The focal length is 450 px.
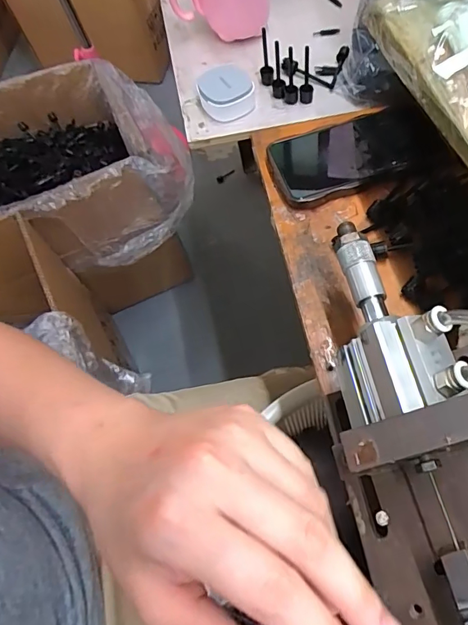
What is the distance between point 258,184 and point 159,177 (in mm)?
550

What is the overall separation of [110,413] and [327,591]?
131 millimetres

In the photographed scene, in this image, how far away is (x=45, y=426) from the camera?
253 mm

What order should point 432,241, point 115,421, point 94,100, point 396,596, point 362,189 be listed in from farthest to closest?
point 94,100
point 362,189
point 432,241
point 396,596
point 115,421

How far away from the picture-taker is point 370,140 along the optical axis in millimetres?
520

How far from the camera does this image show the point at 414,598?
0.261 meters

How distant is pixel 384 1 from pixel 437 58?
0.074 m

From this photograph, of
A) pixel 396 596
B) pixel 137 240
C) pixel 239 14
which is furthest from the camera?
pixel 137 240

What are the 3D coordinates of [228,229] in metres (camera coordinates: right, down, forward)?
(-0.008, -0.230, 1.186)

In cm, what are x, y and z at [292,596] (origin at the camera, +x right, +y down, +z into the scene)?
(2.1, 9.2, 16.2)

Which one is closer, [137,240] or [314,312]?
[314,312]

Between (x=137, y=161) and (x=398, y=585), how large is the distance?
737 mm

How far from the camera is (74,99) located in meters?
0.984

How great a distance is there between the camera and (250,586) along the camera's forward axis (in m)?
0.160

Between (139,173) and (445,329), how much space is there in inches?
27.57

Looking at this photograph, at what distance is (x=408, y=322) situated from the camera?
246mm

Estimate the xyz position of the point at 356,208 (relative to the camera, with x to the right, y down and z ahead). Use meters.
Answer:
(0.112, -0.096, 0.387)

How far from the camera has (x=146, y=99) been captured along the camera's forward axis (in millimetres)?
1005

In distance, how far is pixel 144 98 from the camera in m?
1.002

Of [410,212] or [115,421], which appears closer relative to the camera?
[115,421]

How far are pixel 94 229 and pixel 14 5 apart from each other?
0.987 m

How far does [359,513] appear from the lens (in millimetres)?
284
